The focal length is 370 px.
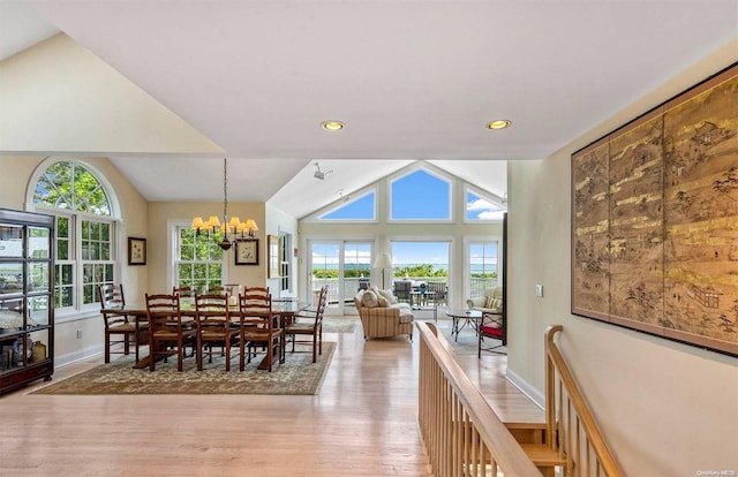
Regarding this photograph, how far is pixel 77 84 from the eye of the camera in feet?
10.4

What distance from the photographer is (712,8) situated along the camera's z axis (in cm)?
135

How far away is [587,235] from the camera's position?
2623 mm

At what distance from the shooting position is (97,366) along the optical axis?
4.70 metres

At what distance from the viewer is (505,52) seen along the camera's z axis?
1.62 meters

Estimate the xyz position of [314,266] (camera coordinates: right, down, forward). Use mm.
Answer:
(-1381, 712, 9445)

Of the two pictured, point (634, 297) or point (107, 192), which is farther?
point (107, 192)

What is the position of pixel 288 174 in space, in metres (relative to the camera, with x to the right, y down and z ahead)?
(-1.31, -1.04, 6.11)

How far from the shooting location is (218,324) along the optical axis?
4.78 meters

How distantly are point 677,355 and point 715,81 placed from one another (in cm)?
127

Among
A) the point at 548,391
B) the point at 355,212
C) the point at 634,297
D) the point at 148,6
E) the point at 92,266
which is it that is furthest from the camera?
the point at 355,212

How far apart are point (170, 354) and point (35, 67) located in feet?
10.5

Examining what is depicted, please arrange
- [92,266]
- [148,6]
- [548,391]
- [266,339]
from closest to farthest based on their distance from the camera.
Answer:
[148,6]
[548,391]
[266,339]
[92,266]

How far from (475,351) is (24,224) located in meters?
5.80

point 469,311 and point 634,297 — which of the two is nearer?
point 634,297

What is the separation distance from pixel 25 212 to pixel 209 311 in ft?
7.00

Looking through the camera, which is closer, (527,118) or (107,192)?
(527,118)

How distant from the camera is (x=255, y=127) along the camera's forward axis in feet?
8.55

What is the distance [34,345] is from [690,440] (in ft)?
18.8

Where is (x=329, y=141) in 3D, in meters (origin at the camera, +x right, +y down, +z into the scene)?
(-0.31, -0.76, 2.94)

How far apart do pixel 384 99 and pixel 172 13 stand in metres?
1.12

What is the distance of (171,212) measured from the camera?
22.5 feet

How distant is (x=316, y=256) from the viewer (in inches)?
372
